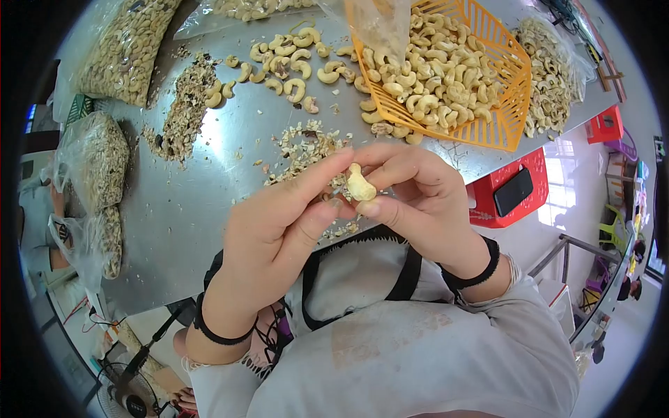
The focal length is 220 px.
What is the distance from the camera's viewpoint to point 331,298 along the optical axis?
0.278 meters

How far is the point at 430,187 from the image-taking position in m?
0.131

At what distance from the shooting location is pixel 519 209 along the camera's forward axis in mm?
474

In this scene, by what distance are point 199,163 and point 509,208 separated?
0.674 meters

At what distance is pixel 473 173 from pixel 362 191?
19.6 cm

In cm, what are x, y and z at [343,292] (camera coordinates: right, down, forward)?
(-0.1, 11.3, 27.8)

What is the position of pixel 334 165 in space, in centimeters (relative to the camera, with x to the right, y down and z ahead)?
(-0.6, -2.5, 11.8)

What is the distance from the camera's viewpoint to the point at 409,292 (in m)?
0.266

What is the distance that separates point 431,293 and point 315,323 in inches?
7.07

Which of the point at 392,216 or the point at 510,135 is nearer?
the point at 392,216

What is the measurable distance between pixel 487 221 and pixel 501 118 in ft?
1.304

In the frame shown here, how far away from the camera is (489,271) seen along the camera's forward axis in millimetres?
180

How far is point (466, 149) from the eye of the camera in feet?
0.765

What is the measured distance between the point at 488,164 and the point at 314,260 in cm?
31.1

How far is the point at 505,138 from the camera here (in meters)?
0.184

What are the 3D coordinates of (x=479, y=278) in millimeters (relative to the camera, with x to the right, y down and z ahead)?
(142, 72, 185)

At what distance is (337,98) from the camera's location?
0.731 feet

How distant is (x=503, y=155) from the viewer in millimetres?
235

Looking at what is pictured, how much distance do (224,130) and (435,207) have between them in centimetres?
25.3
